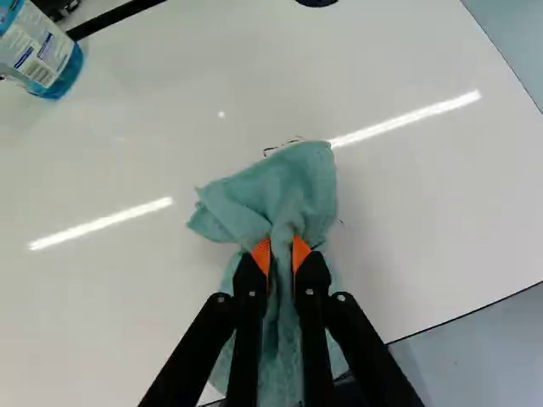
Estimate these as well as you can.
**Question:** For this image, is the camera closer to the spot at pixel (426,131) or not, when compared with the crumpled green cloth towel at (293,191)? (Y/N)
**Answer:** N

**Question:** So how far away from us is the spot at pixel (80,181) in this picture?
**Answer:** About 11.3 in

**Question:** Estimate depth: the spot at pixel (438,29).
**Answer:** About 11.0 in

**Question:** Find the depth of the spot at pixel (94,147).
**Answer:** About 11.7 in

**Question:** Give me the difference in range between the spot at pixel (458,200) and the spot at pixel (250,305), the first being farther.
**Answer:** About 5.1 in

